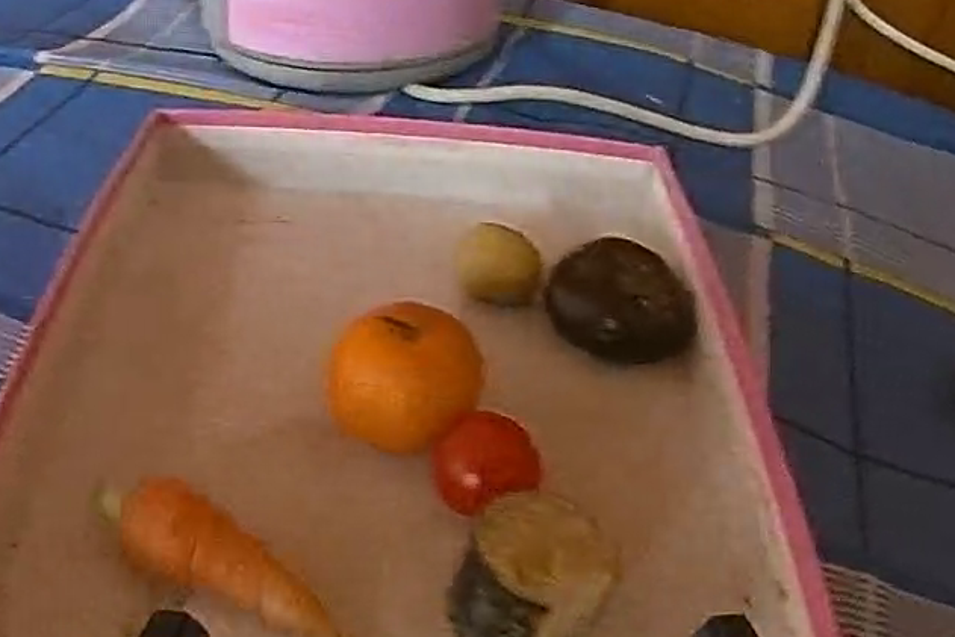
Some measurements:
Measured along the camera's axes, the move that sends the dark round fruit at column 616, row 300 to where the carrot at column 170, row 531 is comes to 114 mm to the left, 58 mm down and 68 mm back.
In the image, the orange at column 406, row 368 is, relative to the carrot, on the right.
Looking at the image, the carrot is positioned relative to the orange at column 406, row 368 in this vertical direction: down.
